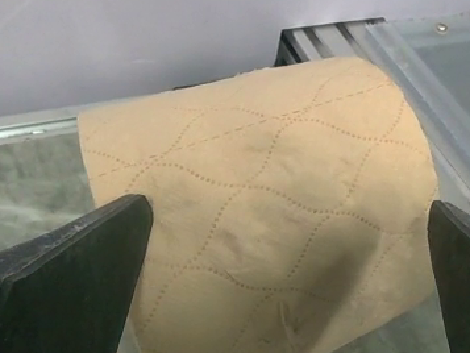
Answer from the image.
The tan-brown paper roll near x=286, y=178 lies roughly 1.6 cm from the fingertips.
